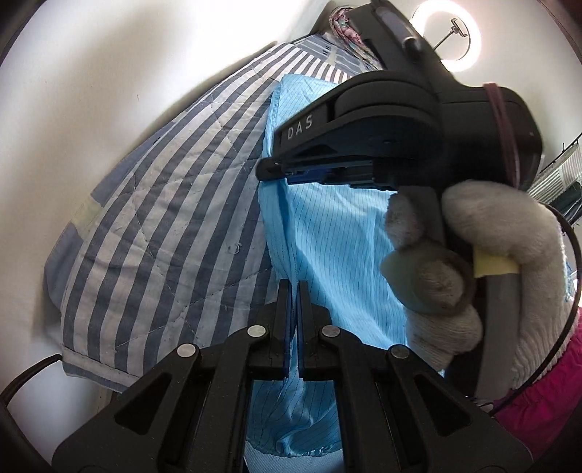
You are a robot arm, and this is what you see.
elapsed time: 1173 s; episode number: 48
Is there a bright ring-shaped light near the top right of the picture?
Yes, there is.
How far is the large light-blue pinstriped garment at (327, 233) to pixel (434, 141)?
approximately 15 cm
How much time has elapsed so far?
The elapsed time is 1173 s.
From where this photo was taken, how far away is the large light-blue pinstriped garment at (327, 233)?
approximately 21 cm
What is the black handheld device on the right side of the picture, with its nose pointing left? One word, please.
Steamer
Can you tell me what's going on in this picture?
A hand in a fuzzy grey glove-like covering holds a black handheld device over light-blue fabric lying on a striped padded surface, with a black two-pronged gripper in the foreground.
